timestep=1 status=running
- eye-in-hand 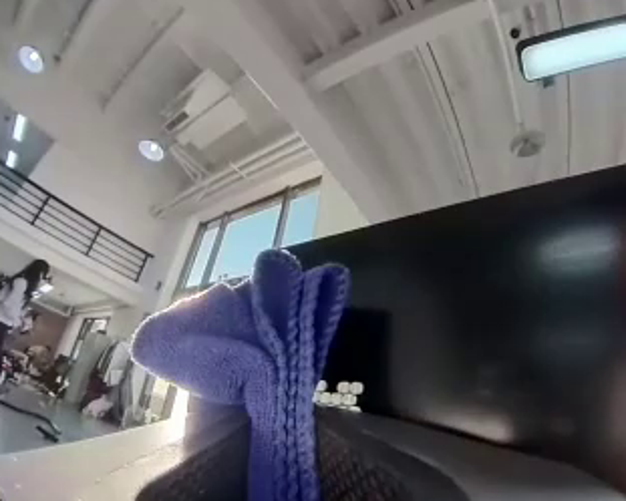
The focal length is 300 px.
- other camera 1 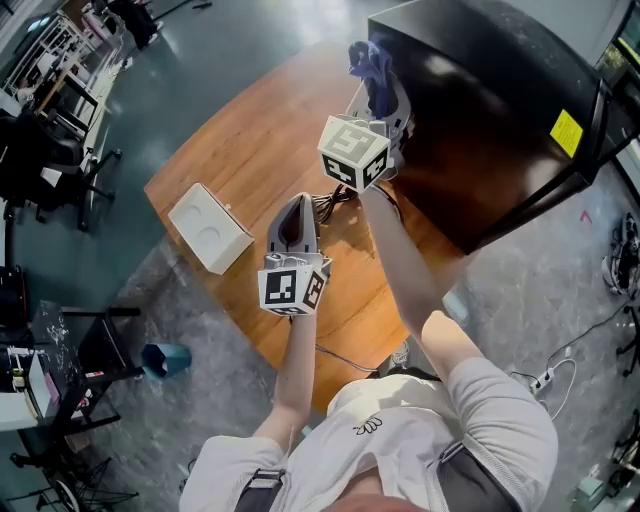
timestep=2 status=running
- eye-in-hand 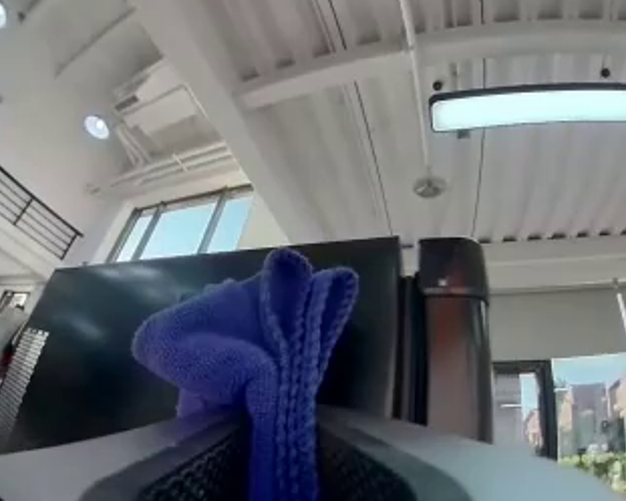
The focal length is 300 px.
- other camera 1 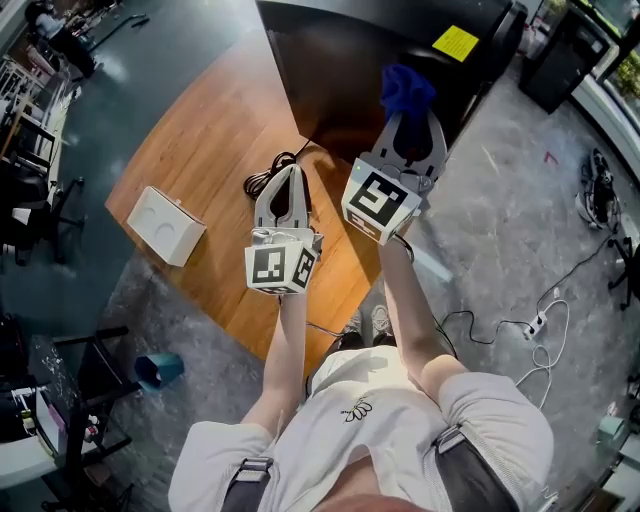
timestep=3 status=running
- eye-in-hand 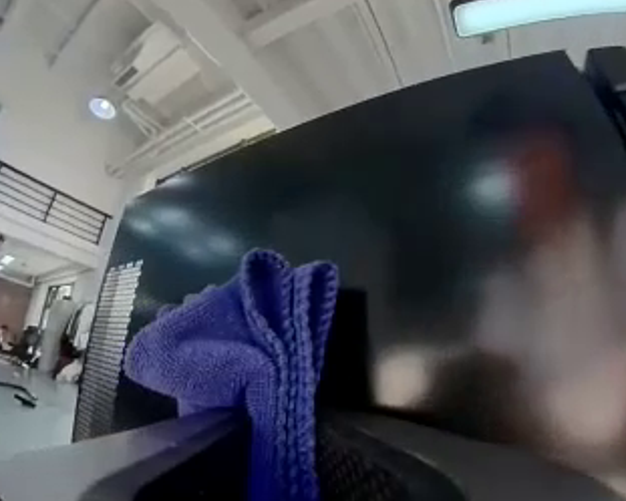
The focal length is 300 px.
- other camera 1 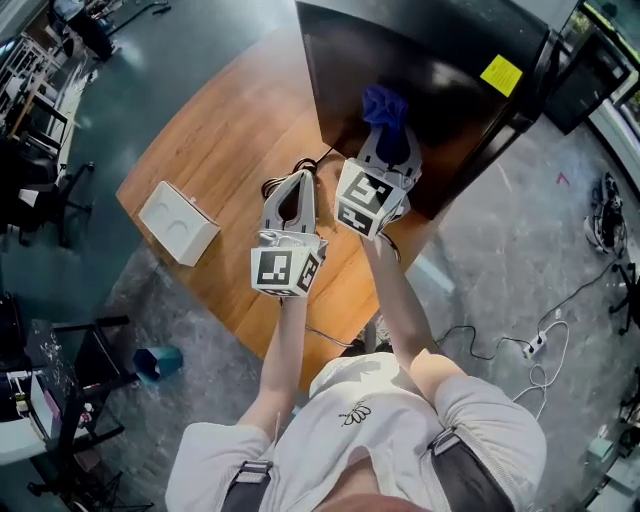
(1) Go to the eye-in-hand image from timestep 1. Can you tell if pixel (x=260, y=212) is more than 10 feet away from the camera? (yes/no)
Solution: yes
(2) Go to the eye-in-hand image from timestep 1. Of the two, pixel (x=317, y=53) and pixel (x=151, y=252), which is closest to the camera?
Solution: pixel (x=317, y=53)
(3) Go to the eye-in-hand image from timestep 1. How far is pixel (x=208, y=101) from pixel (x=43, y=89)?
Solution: about 12.1 feet
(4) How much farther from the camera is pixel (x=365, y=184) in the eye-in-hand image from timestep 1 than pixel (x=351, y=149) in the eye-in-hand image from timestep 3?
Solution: 6.5 feet
